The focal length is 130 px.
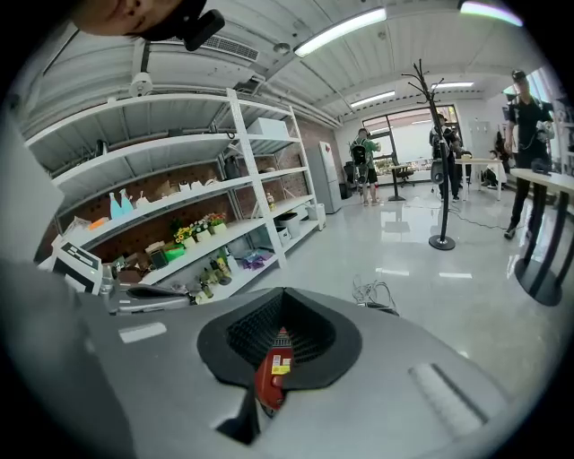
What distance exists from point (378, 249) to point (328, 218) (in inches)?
54.07

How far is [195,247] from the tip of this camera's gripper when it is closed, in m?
1.06

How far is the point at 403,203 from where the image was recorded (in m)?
2.12

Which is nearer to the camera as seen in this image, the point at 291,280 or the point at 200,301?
the point at 200,301

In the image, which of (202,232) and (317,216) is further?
(317,216)

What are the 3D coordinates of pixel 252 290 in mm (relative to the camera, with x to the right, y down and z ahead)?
(-305, 552, 1166)

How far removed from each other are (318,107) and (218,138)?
135.31 inches

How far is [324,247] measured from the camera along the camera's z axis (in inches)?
61.35

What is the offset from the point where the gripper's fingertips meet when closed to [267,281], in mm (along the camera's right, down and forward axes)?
(-164, 441, 1125)

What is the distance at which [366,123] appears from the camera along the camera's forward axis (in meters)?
3.59

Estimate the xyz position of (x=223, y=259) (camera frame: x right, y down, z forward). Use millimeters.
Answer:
(-565, 270, 1158)

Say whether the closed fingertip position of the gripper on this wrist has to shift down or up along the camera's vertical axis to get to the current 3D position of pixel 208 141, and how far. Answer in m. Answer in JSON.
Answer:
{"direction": "up", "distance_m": 0.735}

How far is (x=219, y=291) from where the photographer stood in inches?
38.60

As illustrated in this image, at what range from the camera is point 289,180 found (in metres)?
2.46

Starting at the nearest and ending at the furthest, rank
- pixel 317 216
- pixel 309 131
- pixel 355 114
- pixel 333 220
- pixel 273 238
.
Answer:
pixel 273 238, pixel 317 216, pixel 333 220, pixel 309 131, pixel 355 114

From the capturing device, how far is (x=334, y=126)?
3.85 meters

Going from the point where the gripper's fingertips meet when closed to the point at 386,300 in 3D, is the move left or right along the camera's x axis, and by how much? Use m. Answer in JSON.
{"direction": "right", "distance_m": 0.643}

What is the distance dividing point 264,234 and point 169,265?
1050 millimetres

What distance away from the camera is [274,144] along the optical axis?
153.6cm

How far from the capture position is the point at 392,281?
2.633 ft

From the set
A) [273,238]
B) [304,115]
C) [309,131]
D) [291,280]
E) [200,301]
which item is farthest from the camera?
[309,131]

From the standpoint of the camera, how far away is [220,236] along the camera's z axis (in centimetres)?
105.2

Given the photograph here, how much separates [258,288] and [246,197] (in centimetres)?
119.2

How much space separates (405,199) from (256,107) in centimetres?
310.6

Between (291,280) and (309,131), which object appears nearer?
(291,280)

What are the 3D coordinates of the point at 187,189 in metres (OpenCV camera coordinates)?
(-0.714, -0.295, 0.843)

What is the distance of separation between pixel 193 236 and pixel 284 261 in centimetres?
92.3
